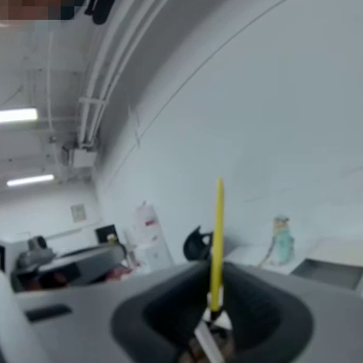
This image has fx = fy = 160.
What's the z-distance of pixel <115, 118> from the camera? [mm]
2761 millimetres

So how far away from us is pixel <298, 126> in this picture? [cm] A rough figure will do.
63 centimetres

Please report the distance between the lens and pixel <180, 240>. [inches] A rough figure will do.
63 inches

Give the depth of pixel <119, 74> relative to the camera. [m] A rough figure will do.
1.59 metres

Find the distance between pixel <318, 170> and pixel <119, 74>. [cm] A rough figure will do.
205 centimetres

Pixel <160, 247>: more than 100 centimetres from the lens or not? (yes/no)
yes

